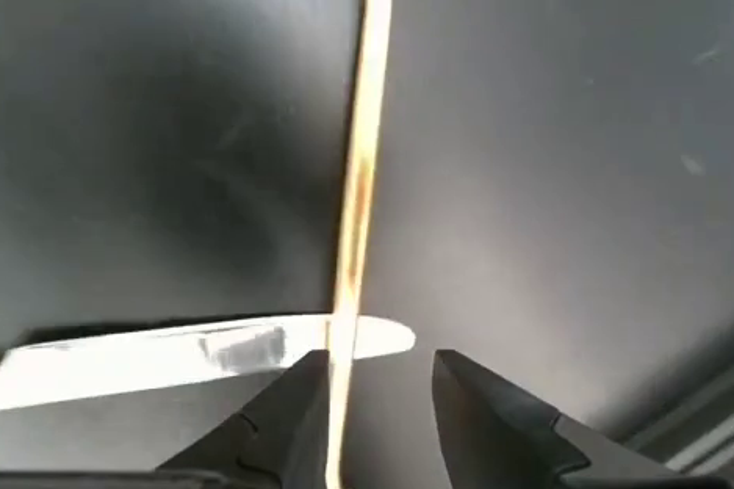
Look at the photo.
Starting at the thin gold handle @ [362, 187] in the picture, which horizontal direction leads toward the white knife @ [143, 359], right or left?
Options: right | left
left
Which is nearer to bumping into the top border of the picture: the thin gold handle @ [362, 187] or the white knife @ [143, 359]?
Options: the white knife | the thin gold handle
the thin gold handle
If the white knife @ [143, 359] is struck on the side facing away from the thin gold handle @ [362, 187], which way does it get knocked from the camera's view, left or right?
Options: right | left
right
